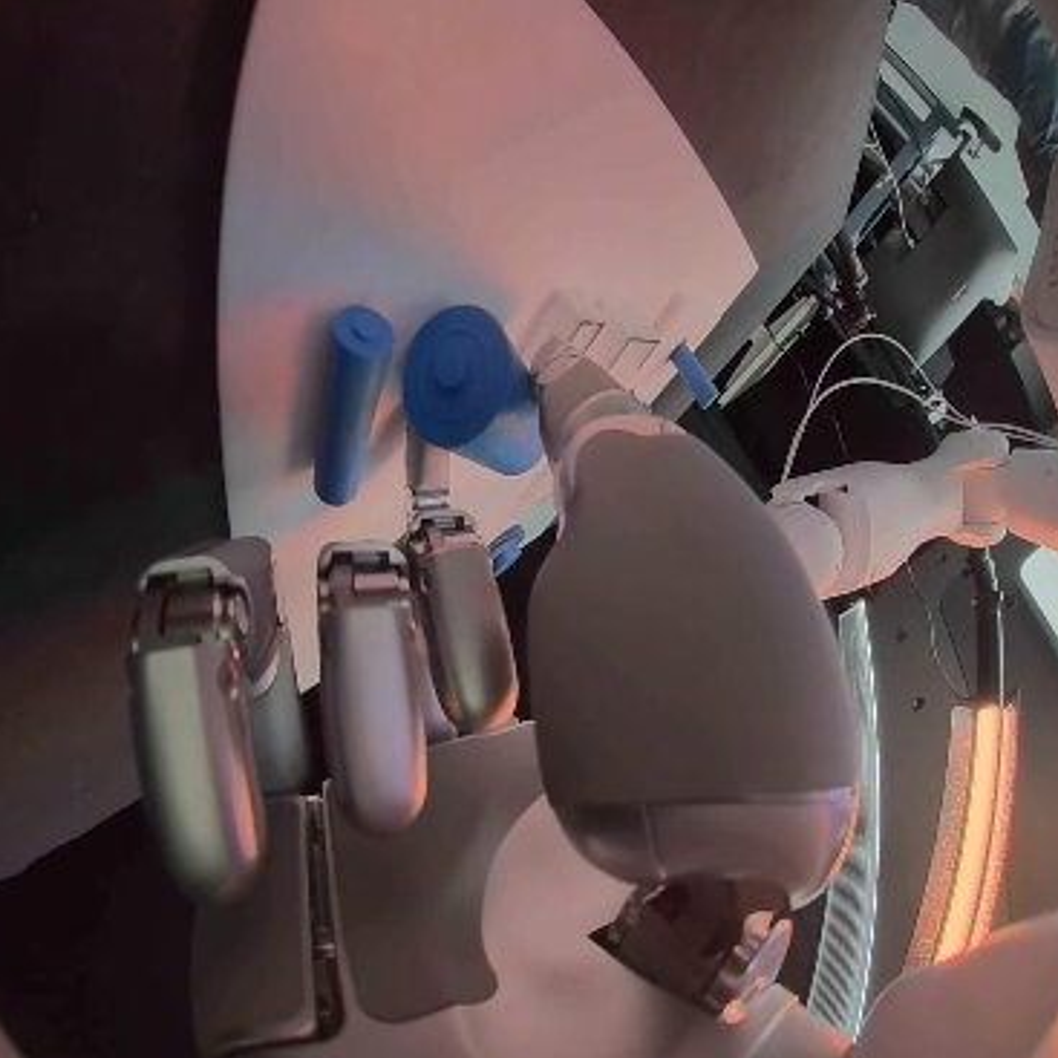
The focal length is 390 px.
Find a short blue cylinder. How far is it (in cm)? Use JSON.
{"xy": [358, 338], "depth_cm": 7.6}
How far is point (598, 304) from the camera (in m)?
0.154
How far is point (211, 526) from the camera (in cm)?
9.9
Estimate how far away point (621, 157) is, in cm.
10.4
